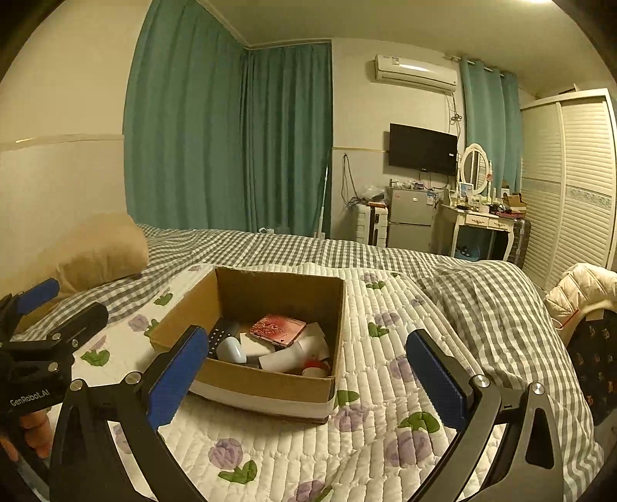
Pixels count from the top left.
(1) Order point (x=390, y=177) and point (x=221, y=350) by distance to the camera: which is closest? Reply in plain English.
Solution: Should be point (x=221, y=350).
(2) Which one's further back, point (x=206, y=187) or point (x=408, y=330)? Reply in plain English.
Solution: Point (x=206, y=187).
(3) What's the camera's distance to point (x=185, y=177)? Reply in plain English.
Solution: Depth: 1.41 metres.
